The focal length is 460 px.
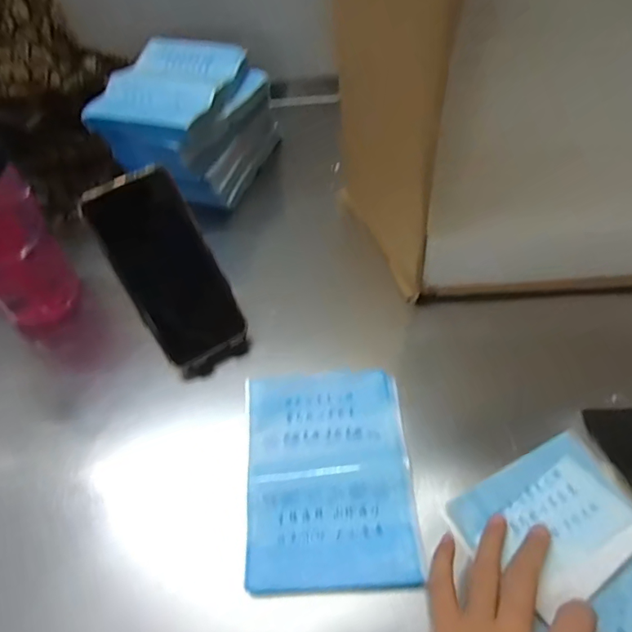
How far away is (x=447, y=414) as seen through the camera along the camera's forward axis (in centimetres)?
69.8

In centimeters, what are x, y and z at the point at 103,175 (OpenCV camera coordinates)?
(-26.1, -17.2, 56.7)

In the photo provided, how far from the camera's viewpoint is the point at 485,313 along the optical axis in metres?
0.65

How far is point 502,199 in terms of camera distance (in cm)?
49.9

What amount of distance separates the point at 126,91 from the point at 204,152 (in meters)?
0.11

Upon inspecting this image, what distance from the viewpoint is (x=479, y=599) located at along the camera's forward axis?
0.29 metres

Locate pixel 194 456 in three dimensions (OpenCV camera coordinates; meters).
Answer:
(-0.208, 0.240, 0.794)

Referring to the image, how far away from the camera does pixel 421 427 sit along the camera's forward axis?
713 mm

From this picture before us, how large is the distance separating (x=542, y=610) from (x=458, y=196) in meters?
0.39

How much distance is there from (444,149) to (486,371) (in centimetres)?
32.8

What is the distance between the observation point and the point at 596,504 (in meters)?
0.33

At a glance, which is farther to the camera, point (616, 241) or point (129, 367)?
point (129, 367)

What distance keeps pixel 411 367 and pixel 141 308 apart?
444 millimetres

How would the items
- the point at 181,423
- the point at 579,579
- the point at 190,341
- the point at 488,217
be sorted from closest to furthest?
the point at 579,579
the point at 190,341
the point at 488,217
the point at 181,423

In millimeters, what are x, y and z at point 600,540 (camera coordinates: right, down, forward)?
(194, 154, 316)

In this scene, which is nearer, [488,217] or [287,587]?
[287,587]

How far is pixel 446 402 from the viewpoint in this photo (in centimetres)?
69.8

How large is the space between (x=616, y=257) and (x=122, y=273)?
477 mm

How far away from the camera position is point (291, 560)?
1.065 feet

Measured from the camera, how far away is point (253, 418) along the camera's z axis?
1.273 feet

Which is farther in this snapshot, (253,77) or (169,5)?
(169,5)

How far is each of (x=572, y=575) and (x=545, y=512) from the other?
0.04 m

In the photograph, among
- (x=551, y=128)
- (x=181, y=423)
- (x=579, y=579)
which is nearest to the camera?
(x=579, y=579)
